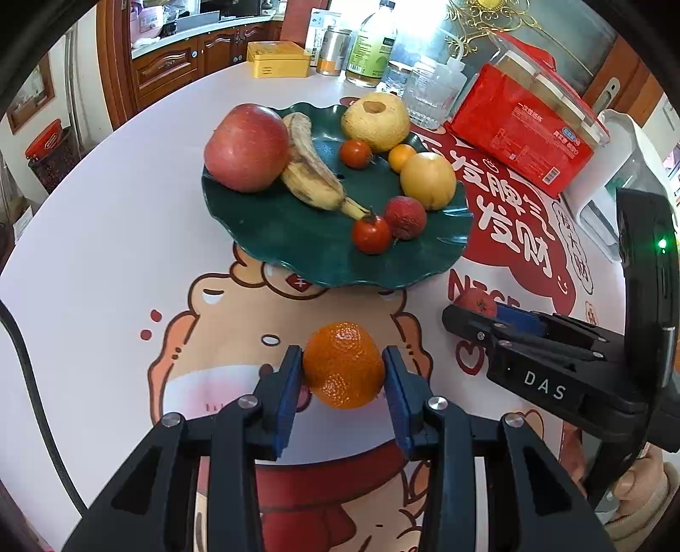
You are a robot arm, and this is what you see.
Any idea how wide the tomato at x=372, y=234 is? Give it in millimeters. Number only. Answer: 28
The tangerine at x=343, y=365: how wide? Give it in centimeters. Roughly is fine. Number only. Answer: 3
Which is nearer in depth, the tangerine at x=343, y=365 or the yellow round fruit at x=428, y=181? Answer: tangerine
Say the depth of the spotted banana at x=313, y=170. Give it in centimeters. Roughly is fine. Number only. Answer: 17
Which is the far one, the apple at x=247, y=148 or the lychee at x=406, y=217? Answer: lychee
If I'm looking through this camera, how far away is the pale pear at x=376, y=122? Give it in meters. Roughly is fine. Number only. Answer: 0.21
